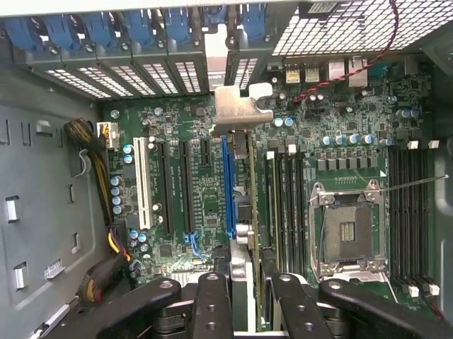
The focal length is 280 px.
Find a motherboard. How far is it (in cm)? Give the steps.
Location: (191, 187)
Endpoints: (111, 180), (430, 186)
Size in pixels = √((430 - 111)² + (186 - 180)²) = 319 px
Real size ≈ 31.3 cm
Depth = focal length × real size / size in pixels = 280 × 31.3 / 319 = 27.5 cm
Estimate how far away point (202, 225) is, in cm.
27.4
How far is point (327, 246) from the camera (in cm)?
27.7
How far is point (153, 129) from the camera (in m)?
0.27
